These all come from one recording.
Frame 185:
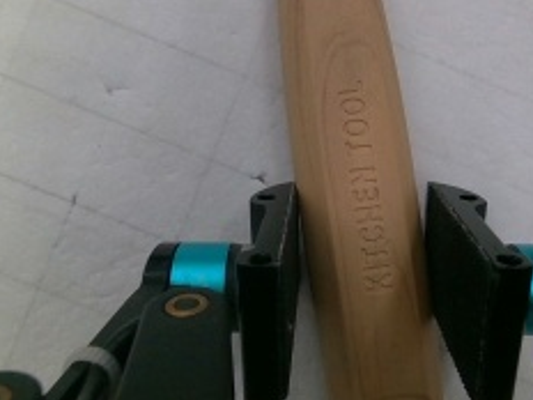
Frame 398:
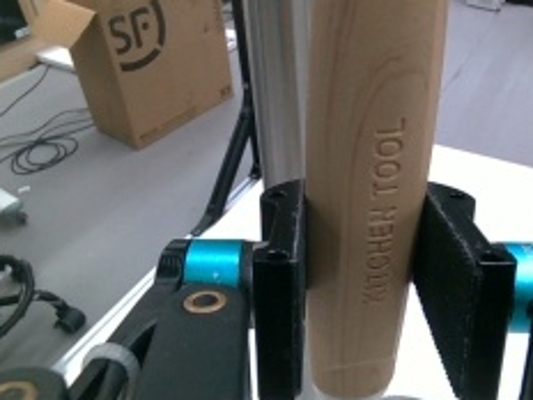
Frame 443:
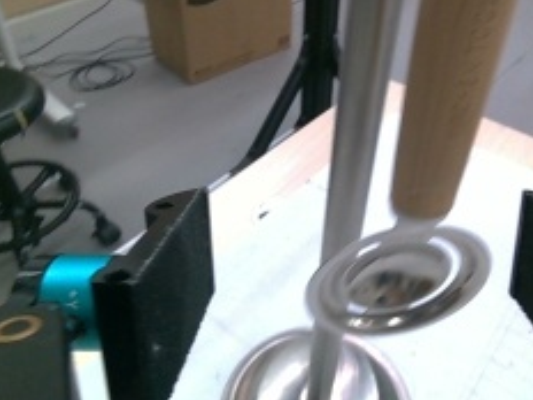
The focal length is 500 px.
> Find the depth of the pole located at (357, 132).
approx. 8.1 in
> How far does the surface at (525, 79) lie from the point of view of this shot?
approx. 77.9 in
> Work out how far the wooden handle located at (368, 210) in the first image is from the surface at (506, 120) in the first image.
approx. 1.9 in
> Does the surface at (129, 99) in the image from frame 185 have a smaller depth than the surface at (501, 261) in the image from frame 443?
yes
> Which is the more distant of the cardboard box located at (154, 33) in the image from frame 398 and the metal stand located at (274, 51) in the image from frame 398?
the cardboard box
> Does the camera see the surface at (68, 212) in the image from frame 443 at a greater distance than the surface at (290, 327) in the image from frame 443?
yes
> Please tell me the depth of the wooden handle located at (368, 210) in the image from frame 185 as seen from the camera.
approx. 3.1 in
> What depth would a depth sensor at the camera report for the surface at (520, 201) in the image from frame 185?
approx. 4.1 in
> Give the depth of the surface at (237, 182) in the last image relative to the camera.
approx. 23.6 in
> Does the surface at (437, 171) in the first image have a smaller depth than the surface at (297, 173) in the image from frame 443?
yes
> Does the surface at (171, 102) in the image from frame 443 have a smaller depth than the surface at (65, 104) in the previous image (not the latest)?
yes
